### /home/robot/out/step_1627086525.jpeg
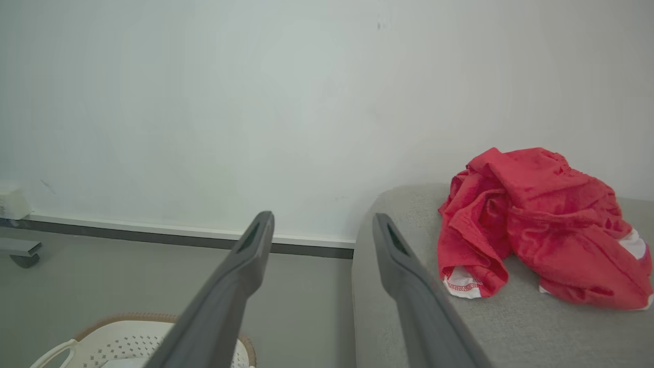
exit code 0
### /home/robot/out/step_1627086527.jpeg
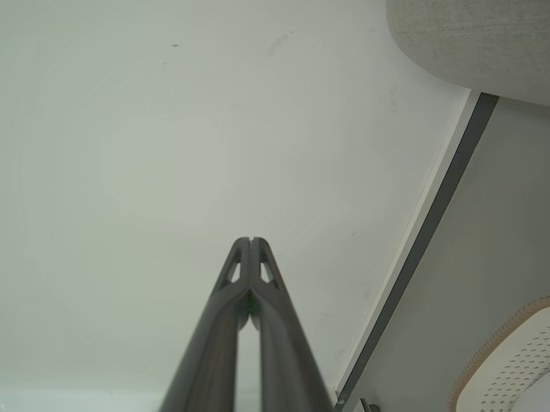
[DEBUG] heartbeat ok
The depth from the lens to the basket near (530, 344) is 34 centimetres.
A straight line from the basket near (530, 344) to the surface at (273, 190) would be 45 centimetres long.
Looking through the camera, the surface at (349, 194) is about 60 centimetres away.
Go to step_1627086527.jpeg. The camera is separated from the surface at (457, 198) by 63 centimetres.
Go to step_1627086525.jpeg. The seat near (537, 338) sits 20 centimetres from the camera.
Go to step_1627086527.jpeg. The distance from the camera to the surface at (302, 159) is 56 centimetres.
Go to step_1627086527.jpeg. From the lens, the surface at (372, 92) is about 52 centimetres away.
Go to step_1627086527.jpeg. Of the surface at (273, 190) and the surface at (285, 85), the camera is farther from the surface at (273, 190).
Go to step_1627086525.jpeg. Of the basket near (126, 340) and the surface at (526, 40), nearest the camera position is the basket near (126, 340).
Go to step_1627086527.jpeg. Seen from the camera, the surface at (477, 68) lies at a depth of 26 centimetres.
